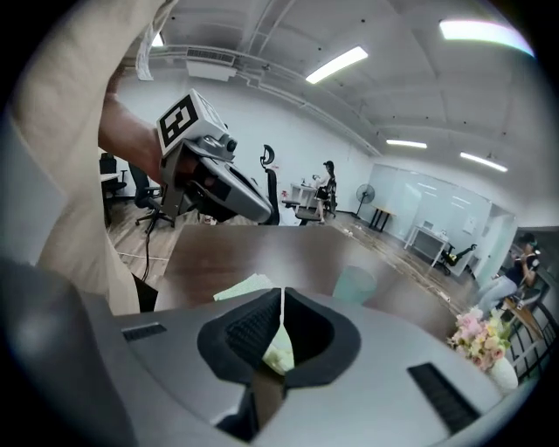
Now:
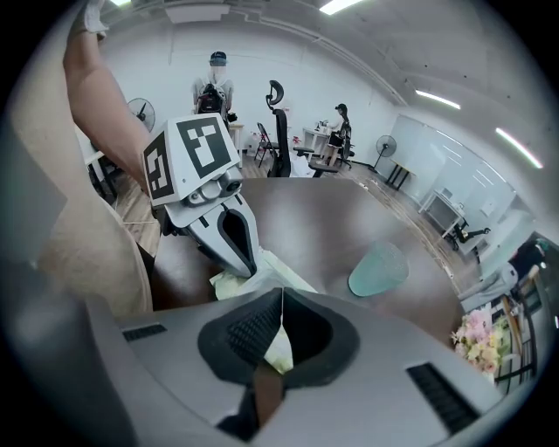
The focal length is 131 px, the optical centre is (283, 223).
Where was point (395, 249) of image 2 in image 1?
[367, 271]
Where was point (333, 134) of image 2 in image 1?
[320, 188]
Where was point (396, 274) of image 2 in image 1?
[369, 288]
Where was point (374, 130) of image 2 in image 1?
[353, 181]
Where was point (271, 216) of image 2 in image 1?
[262, 255]
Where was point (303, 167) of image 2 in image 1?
[290, 217]
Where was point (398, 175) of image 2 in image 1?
[380, 218]
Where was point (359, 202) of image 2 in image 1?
[340, 243]
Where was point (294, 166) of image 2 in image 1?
[283, 216]
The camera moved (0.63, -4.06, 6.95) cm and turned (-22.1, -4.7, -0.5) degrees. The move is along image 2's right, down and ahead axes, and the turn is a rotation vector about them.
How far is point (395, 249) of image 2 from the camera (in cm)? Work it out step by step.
In image 1: (367, 271)
Lens distortion: too large to triangulate
Depth ≈ 19.7 cm
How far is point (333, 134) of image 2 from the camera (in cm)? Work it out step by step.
In image 1: (320, 188)
Lens distortion: too large to triangulate
Depth ≈ 284.6 cm
